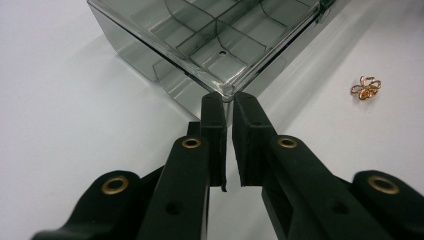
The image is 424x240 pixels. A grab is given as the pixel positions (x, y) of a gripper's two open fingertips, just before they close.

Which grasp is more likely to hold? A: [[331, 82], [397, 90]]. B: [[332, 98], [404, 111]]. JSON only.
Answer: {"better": "A", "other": "slips"}

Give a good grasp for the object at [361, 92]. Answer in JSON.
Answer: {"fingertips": [[330, 83], [399, 94]]}

